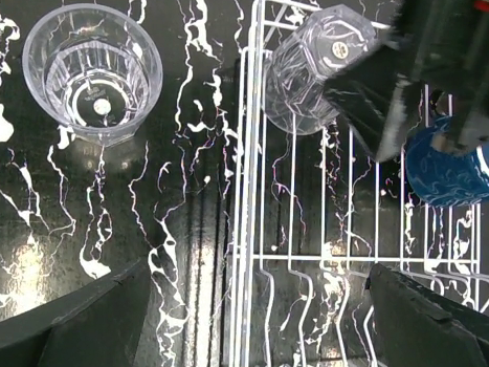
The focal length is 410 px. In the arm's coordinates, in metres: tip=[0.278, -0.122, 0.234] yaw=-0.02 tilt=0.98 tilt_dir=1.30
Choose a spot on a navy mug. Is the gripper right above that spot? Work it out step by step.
Navy mug: at (469, 168)
Going straight down, the gripper lands at: (176, 256)
Offset right in the image ≈ 0.229 m
Offset up in the image ≈ 0.077 m
Image right, in the arm's axes = (cos(yaw), sin(yaw)) = (cos(-0.02), sin(-0.02)) = (1.000, -0.020)
Image up, in the arm's axes = (-sin(yaw), cos(yaw)) = (0.020, 1.000)
Move = offset right × image right + offset up × image up = 0.229 × (1.000, -0.020) + 0.077 × (0.020, 1.000) = (0.231, 0.072) m
New position = tip + move = (0.278, -0.122) + (0.231, 0.072) = (0.509, -0.050) m
Distance to move = √(0.231² + 0.072²) = 0.242 m
Lined up (within 0.02 m)? 0.242 ≥ 0.02, so no
